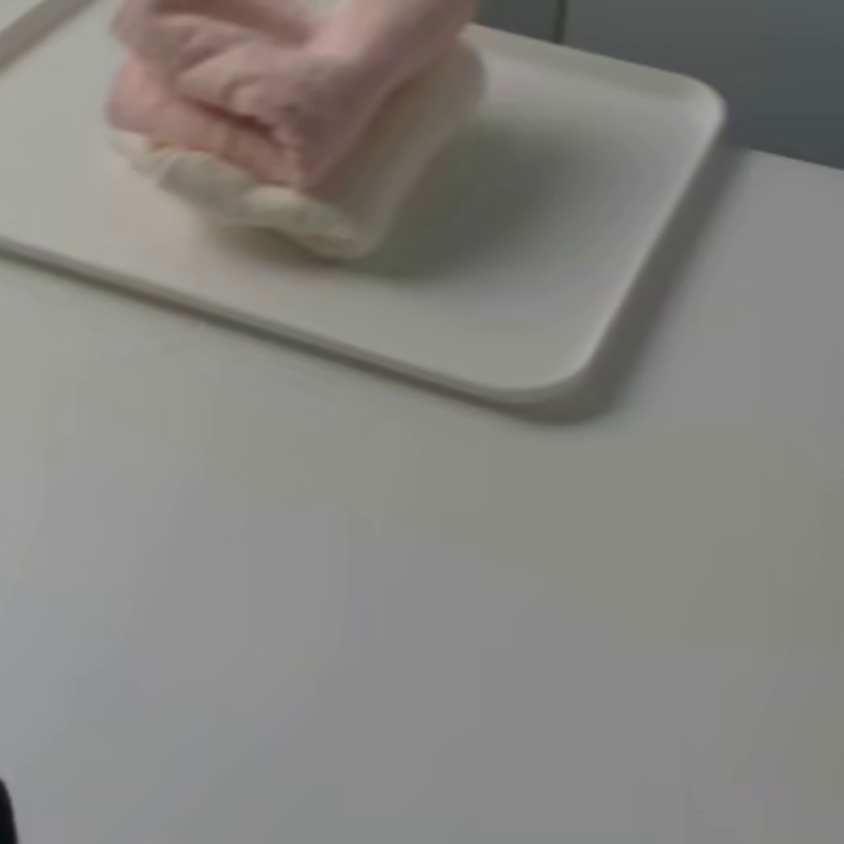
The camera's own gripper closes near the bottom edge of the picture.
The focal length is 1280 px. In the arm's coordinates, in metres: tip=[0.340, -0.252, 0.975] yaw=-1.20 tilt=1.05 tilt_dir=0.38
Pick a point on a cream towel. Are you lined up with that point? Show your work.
Cream towel: at (329, 205)
Where the gripper would land if lowered vertically: below the picture
Error right in the picture ≈ -0.064 m
Error up in the picture ≈ 0.345 m
Picture right, in the arm's axes = (cos(yaw), sin(yaw)) = (cos(-1.20), sin(-1.20)) = (0.362, -0.932)
Picture up, in the arm's axes = (-sin(yaw), cos(yaw)) = (0.932, 0.362)
Move = error right × picture right + error up × picture up = -0.064 × (0.362, -0.932) + 0.345 × (0.932, 0.362) = (0.298, 0.185) m
Goal = tip + move = (0.340, -0.252) + (0.298, 0.185) = (0.638, -0.067) m
Length of the move = √(0.298² + 0.185²) = 0.351 m
Lined up (within 0.02 m)? 0.351 ≥ 0.02, so no
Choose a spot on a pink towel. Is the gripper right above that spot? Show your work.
Pink towel: at (288, 50)
Where the gripper would land if lowered vertically: below the picture
Error right in the picture ≈ -0.078 m
Error up in the picture ≈ 0.383 m
Picture right, in the arm's axes = (cos(yaw), sin(yaw)) = (cos(-1.20), sin(-1.20)) = (0.362, -0.932)
Picture up, in the arm's axes = (-sin(yaw), cos(yaw)) = (0.932, 0.362)
Move = error right × picture right + error up × picture up = -0.078 × (0.362, -0.932) + 0.383 × (0.932, 0.362) = (0.329, 0.211) m
Goal = tip + move = (0.340, -0.252) + (0.329, 0.211) = (0.669, -0.041) m
Length of the move = √(0.329² + 0.211²) = 0.391 m
Lined up (within 0.02 m)? 0.391 ≥ 0.02, so no
